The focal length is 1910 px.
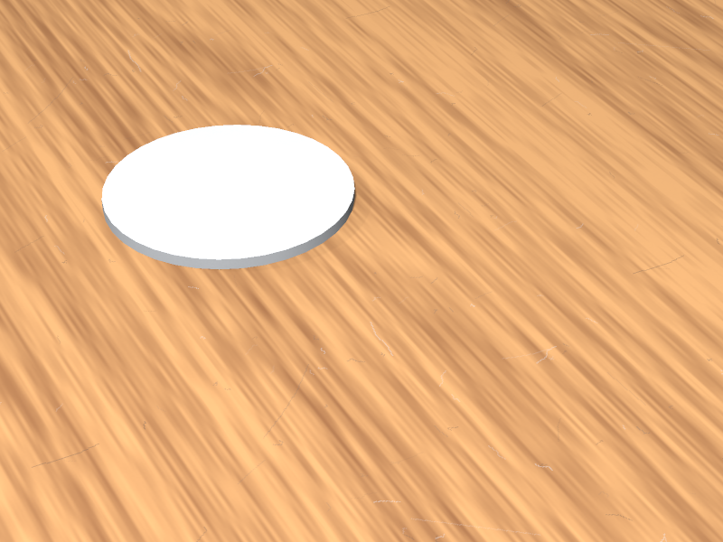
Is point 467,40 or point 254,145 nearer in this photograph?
point 254,145

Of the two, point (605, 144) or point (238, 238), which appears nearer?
point (238, 238)

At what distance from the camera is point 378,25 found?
2.574 feet

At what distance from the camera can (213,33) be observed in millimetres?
780

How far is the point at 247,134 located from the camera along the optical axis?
70.5 cm

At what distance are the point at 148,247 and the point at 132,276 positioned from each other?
0.043ft

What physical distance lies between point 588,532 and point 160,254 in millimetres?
189

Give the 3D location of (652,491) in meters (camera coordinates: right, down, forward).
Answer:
(0.083, 0.063, 0.546)

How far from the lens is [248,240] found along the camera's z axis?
0.65 meters

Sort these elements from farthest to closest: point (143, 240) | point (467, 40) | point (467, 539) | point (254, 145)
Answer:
point (467, 40), point (254, 145), point (143, 240), point (467, 539)

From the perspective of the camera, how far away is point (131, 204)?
2.186ft

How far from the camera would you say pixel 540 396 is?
0.58m

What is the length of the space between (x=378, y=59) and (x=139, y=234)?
0.15 m

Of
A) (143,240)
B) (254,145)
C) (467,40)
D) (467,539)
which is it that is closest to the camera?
(467,539)

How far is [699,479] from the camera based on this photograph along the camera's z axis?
0.55 m

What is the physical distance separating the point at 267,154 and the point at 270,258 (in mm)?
64

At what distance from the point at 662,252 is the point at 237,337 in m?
0.15

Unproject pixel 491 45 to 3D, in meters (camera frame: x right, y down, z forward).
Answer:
(0.052, -0.091, 0.770)

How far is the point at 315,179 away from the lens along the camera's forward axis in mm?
679

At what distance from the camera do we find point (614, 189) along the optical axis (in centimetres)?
67.9

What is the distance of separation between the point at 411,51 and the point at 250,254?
16.1 cm

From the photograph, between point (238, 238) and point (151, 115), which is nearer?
point (238, 238)

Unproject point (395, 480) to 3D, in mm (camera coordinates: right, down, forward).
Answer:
(10, 60, 551)
